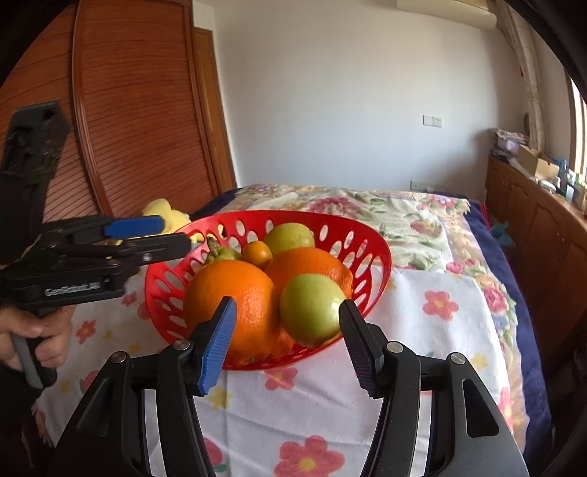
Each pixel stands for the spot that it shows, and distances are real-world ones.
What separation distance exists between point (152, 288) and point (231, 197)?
3.853ft

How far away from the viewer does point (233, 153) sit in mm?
2243

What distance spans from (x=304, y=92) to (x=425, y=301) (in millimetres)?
1959

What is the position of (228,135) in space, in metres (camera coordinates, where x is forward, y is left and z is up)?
(2.128, 0.619, 1.124)

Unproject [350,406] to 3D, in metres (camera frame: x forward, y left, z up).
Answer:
(0.160, -0.057, -0.149)

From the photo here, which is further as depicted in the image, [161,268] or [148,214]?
[148,214]

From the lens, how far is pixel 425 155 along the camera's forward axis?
1.554 m

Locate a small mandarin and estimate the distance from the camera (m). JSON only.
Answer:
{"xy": [257, 253], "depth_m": 0.237}

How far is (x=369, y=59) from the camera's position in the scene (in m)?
1.275

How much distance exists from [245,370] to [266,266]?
4.47 inches

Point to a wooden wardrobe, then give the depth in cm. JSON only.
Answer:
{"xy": [139, 110], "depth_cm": 71.0}

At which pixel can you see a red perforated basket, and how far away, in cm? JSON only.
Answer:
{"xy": [371, 253], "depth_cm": 21.7}

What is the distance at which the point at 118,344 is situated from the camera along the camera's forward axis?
9.04 inches

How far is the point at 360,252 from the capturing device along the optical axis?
23.8 centimetres

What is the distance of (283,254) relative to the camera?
8.54 inches

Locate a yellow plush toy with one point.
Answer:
(165,215)

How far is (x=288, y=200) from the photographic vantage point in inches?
48.80

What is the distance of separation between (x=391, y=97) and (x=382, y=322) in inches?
73.75

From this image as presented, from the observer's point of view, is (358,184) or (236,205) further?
(358,184)

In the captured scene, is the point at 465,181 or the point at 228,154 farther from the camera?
the point at 228,154

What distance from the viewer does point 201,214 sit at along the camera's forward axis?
1.131 metres
